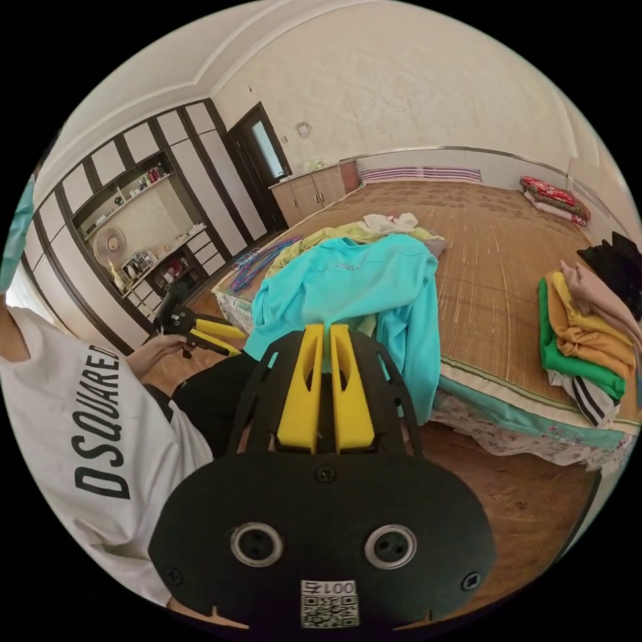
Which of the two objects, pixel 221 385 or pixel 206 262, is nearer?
pixel 221 385

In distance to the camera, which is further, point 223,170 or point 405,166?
point 223,170

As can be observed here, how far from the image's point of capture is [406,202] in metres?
1.122

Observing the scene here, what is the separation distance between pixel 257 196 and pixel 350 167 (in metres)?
2.154

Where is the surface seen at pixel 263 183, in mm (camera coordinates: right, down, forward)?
(-1152, -2750, 2911)

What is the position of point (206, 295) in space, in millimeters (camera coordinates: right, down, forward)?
(-1929, -495, 2739)

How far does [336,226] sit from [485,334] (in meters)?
1.045

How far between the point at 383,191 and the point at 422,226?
1.078 m

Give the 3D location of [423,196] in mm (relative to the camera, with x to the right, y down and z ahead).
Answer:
(804, -1022, 1152)

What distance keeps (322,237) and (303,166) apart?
7.471 feet

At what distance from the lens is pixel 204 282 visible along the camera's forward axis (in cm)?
298.2

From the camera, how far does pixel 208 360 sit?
5.261 ft

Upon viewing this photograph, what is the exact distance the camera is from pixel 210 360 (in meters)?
1.592

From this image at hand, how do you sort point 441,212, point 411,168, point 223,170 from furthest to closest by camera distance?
point 223,170, point 411,168, point 441,212

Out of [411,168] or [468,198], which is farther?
[411,168]

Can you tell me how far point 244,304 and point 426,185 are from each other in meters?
2.008

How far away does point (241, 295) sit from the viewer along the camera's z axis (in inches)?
32.70

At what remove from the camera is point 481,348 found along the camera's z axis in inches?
13.42

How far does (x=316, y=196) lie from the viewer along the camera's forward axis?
212.8cm

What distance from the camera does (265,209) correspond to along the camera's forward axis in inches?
129.29

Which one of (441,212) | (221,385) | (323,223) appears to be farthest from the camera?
(323,223)

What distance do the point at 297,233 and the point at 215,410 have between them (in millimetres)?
1224

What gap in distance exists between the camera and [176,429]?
226 mm
